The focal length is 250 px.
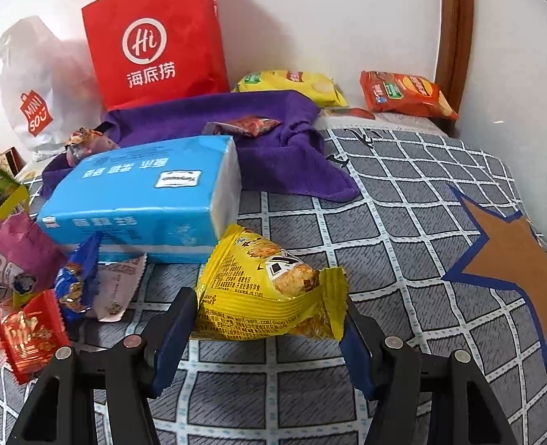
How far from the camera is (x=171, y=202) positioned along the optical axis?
0.128 meters

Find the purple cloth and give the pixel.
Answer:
(259, 146)

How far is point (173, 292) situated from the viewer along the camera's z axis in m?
0.149

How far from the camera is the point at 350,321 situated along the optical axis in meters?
0.083

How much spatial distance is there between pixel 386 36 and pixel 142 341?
1.883 feet

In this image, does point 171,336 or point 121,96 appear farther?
point 121,96

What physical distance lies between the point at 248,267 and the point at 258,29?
46.9cm

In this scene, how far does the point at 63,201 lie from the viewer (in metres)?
0.138

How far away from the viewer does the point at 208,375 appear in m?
0.111

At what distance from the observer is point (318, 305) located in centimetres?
8.5

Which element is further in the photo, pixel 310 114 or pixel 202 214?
pixel 310 114

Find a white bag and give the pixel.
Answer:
(30, 85)

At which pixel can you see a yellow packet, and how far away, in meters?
(271, 293), 0.085 meters

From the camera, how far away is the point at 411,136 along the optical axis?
0.940 feet

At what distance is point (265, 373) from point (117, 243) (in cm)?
12.5

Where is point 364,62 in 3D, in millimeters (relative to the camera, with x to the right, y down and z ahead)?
(186, -323, 411)

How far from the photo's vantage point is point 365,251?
16.4 cm

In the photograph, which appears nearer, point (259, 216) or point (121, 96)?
point (259, 216)

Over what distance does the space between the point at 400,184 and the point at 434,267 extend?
0.321ft

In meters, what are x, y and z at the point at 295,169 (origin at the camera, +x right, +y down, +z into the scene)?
(0.018, -0.043, 0.203)

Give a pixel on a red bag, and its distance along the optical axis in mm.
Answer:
(157, 36), 285 mm
